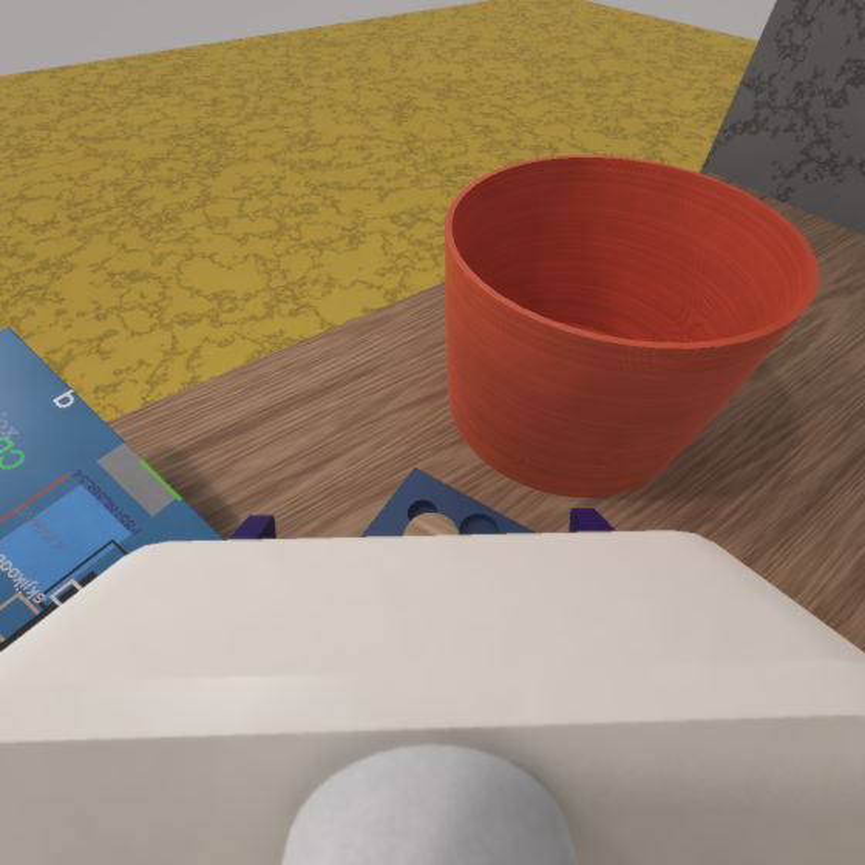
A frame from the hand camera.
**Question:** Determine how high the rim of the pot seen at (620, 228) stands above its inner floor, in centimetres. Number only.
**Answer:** 11.6

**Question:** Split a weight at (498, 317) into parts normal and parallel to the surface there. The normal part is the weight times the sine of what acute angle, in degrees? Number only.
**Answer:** 0

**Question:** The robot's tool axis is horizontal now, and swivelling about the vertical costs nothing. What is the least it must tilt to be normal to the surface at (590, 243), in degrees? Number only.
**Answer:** 2

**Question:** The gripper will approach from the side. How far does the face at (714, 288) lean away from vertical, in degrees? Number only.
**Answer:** 2

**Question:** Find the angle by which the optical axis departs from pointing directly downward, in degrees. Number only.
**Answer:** 37

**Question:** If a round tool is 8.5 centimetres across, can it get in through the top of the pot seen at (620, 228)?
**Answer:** Yes

